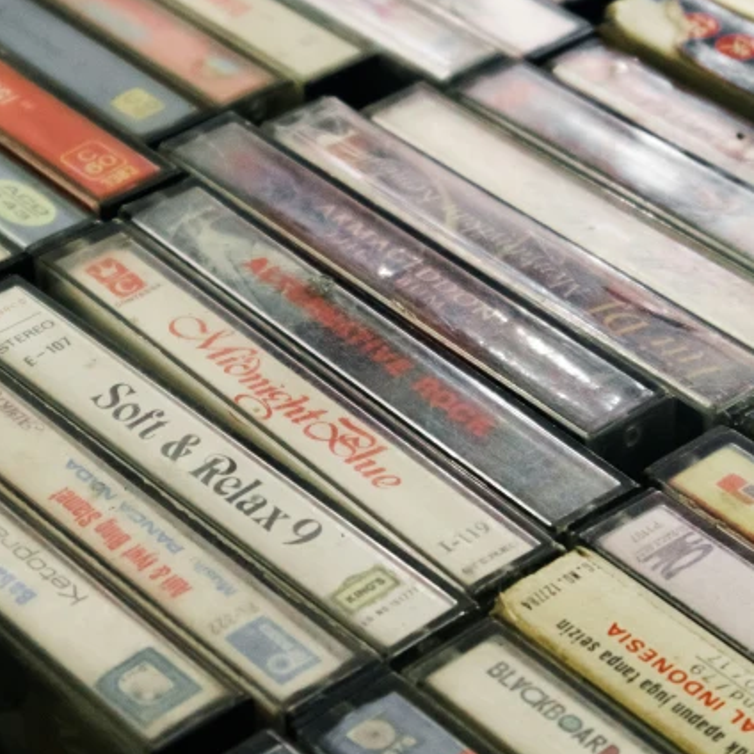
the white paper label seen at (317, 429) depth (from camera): 53.5 centimetres
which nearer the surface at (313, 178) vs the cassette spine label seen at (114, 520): The cassette spine label seen at (114, 520)
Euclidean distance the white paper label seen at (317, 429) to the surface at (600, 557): 5.6 centimetres
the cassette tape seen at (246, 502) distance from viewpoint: 52.0 centimetres
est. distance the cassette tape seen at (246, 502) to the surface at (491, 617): 4.8 centimetres
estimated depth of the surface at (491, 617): 50.3 centimetres
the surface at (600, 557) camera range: 51.3 centimetres
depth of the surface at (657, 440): 54.3 centimetres
